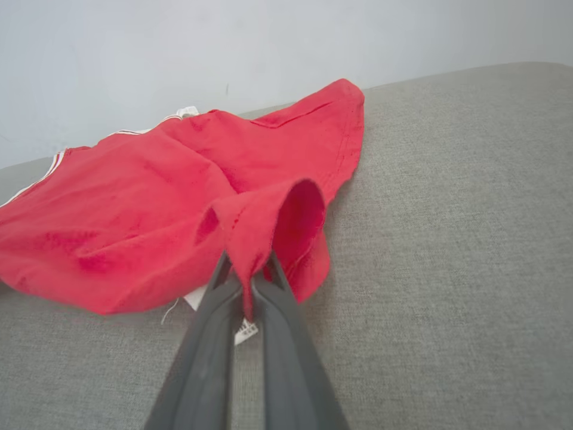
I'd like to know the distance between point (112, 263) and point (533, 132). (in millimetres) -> 337
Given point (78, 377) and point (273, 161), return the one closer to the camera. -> point (78, 377)
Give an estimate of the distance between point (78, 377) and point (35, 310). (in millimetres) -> 80
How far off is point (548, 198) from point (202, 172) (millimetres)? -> 247
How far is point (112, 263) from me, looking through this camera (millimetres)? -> 195
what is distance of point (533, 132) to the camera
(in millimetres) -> 247
